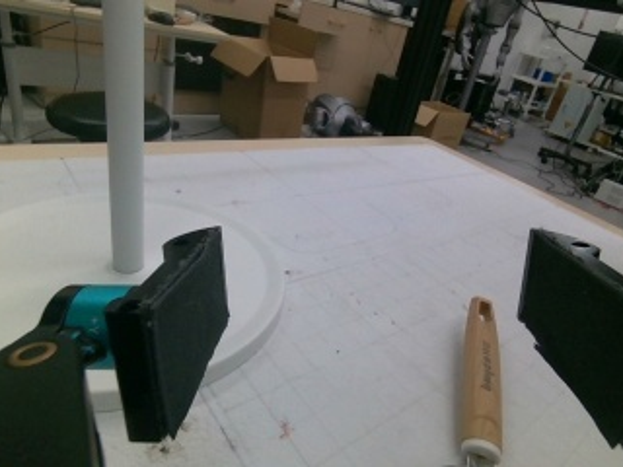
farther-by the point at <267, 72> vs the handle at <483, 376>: 6.5 ft.
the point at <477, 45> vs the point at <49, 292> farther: The point at <477, 45>.
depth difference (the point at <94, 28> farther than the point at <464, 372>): 5.8 ft.
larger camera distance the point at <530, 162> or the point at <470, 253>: The point at <530, 162>.
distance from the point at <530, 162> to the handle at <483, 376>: 12.2 ft.
